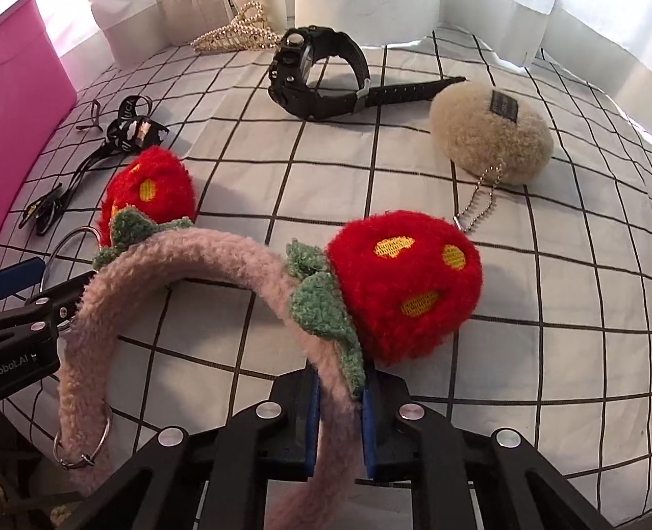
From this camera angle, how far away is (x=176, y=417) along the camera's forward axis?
12.2 centimetres

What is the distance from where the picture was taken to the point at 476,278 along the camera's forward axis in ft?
0.345

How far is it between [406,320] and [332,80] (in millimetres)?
195

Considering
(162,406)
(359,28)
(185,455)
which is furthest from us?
(359,28)

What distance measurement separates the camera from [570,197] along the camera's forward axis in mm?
155

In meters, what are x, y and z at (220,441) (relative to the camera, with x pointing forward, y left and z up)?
(0.065, 0.026, -0.042)

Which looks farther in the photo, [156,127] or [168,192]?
[156,127]

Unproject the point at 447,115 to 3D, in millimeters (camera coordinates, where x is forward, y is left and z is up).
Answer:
(147, -64, 81)

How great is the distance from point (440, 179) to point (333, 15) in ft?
0.572

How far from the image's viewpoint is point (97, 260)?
11.9cm

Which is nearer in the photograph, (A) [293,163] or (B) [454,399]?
(B) [454,399]

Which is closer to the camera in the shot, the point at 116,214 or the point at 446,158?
the point at 116,214

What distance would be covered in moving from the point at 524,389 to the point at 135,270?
182 millimetres

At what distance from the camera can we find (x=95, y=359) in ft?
0.402

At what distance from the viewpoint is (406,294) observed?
99 millimetres

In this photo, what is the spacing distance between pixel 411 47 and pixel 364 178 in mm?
174

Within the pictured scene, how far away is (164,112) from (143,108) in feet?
0.124

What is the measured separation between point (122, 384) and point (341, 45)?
0.810 feet

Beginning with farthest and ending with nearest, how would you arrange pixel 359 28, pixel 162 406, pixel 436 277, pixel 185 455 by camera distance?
pixel 359 28, pixel 162 406, pixel 436 277, pixel 185 455

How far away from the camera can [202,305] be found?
0.145 m

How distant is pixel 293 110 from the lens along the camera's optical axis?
18.6 cm

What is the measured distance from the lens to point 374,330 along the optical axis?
0.099 m

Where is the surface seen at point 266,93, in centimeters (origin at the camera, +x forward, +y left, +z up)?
(21.0, 4.6, 12.9)
